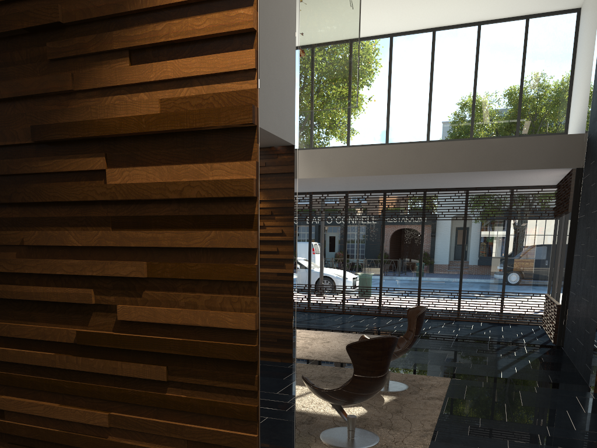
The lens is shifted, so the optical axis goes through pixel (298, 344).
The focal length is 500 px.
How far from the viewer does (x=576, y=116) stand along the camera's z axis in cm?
874

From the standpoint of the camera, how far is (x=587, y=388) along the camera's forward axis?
5.77 m

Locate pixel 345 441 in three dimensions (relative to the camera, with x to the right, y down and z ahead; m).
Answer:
(0.38, 0.78, 4.05)

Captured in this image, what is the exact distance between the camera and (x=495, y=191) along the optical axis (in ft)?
33.9

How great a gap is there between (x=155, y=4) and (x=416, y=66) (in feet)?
34.9

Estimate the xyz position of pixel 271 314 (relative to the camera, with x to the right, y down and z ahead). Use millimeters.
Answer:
(-82, -95, 1563)

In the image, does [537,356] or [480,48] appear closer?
[537,356]

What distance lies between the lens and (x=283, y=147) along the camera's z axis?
5.08ft

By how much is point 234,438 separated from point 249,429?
0.20 ft

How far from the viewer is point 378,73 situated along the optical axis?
1073 cm

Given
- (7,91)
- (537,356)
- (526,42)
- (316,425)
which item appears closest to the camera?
(7,91)

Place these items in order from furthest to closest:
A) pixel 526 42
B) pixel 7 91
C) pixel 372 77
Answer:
pixel 372 77 > pixel 526 42 > pixel 7 91

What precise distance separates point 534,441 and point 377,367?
5.18 ft

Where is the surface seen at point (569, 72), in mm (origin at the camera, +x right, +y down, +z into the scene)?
(5131, -5155, 9525)

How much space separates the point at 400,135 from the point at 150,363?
10.6m

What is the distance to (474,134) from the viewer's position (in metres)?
10.3

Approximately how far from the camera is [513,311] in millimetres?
10599

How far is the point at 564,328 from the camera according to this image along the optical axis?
805cm

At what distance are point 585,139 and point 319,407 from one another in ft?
20.1

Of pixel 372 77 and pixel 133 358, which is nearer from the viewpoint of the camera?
pixel 133 358

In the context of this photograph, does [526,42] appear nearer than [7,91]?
No

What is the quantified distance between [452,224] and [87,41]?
33.4 feet

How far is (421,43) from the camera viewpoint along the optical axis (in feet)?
33.9
